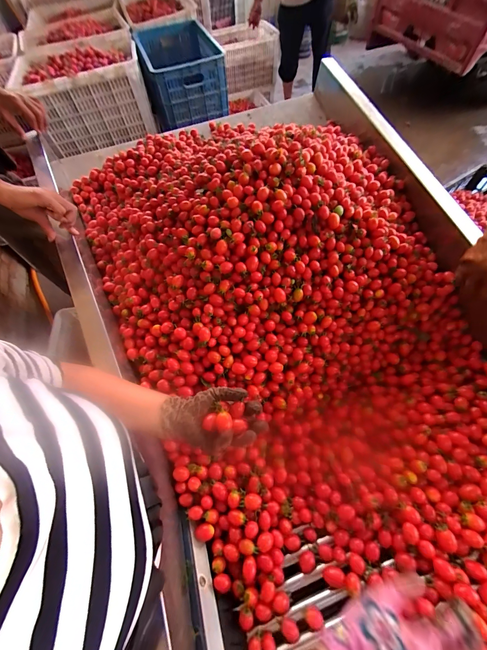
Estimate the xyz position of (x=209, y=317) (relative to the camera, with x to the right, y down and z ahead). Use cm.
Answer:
(-7.5, -1.5, 57.9)

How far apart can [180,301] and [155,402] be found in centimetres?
24.1

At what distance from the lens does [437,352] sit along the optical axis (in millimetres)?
654

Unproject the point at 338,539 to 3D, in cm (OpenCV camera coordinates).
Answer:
(16.6, 37.5, 46.5)

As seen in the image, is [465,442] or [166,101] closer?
[465,442]

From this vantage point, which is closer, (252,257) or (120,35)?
(252,257)

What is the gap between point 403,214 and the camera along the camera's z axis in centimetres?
70.8

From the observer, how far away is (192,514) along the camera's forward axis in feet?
1.62

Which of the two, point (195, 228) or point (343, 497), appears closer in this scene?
point (343, 497)

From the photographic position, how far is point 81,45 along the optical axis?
115.8 cm

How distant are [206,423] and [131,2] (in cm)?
222.9

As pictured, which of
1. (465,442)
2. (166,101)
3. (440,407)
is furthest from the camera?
(166,101)

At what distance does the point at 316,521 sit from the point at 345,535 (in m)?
0.05

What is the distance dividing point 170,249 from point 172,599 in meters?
0.63

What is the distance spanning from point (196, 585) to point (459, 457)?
1.724 feet

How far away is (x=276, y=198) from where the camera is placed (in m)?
0.59

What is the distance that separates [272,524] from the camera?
1.609 ft

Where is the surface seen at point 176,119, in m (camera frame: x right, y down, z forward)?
(-0.319, -0.982, 1.270)

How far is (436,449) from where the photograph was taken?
1.728 feet

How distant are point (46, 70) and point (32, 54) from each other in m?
0.18

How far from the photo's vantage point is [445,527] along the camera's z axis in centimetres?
43.6

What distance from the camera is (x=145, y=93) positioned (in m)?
1.19

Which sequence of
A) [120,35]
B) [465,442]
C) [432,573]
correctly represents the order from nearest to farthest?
[432,573] → [465,442] → [120,35]
